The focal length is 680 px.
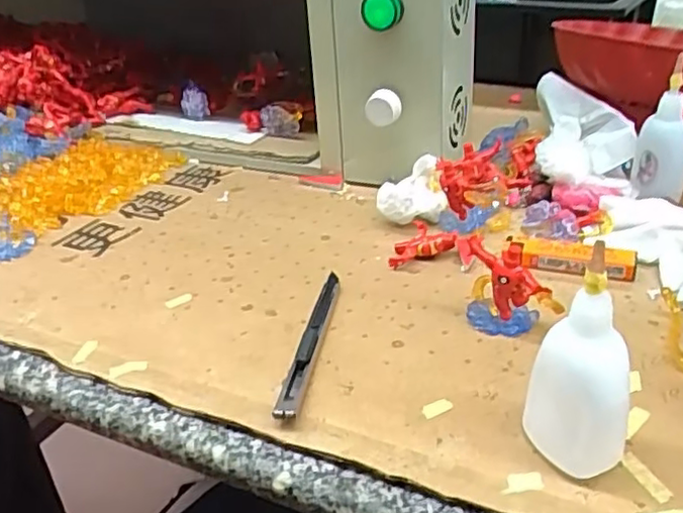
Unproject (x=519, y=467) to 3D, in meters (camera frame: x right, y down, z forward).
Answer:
(0.077, 0.091, 0.295)

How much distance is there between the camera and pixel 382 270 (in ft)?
1.48

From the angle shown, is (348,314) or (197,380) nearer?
(197,380)

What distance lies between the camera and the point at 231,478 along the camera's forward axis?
32.3 cm

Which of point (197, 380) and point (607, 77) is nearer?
point (197, 380)

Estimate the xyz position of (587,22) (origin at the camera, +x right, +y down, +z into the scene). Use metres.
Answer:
(0.251, -0.239, 0.696)

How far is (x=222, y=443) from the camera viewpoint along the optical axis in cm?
33.3

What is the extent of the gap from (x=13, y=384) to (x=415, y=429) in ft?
0.77

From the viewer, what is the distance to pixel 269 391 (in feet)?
1.14

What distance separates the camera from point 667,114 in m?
0.49

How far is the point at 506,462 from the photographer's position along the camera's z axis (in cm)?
29.8

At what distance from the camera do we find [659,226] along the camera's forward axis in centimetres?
44.5

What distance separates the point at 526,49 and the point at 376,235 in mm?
397

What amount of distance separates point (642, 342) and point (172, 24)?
29.70 inches

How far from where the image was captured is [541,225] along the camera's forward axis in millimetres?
460

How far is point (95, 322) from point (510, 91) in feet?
1.82

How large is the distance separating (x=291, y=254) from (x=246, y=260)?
0.105ft

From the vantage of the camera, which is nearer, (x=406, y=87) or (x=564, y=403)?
(x=564, y=403)

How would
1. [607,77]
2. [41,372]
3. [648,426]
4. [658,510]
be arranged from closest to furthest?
[658,510] < [648,426] < [41,372] < [607,77]

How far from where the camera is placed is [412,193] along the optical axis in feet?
1.64

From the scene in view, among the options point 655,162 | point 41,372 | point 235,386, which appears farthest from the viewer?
point 655,162

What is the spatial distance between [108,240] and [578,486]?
387mm

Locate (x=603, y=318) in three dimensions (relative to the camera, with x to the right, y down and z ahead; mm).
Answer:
(100, 24, 261)
